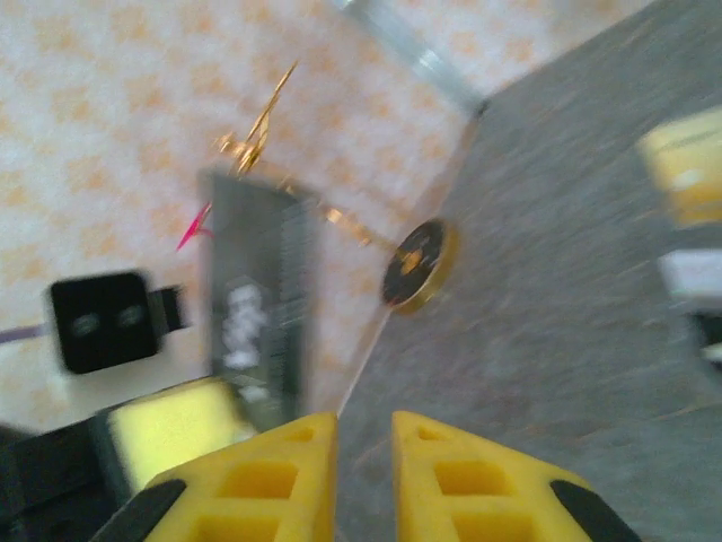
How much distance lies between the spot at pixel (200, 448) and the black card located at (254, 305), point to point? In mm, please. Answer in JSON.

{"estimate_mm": 47}

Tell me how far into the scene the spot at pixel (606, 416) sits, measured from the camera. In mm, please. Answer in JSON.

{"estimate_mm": 308}

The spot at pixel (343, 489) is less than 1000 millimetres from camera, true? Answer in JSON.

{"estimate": true}

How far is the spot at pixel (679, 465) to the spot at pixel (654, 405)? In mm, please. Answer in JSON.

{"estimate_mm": 39}

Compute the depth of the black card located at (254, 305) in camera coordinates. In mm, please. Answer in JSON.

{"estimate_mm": 110}

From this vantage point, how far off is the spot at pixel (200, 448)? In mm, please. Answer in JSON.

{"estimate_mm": 123}

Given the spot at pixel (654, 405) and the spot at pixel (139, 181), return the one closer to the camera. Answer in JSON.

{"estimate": "spot at pixel (654, 405)"}

